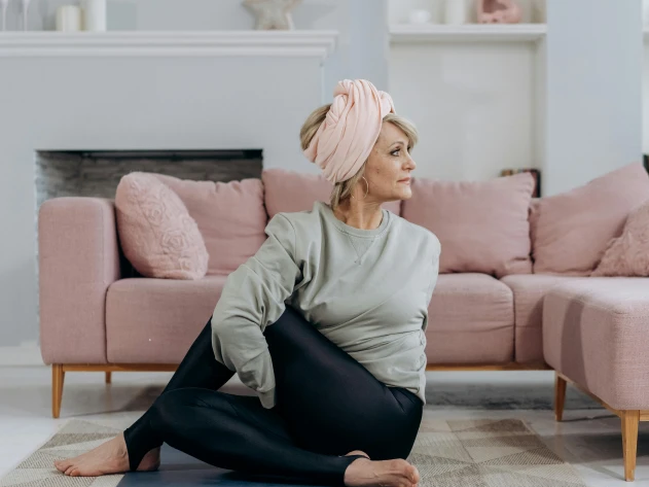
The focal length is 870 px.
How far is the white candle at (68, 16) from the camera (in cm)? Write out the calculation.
Opposite edges: (68, 5), (68, 32)
Real size ~ 13.7 cm
Apparent size = 32 - 5 = 27 px
Distance = focal length * real size / apparent size = 870 * 13.7 / 27 = 441.4 cm
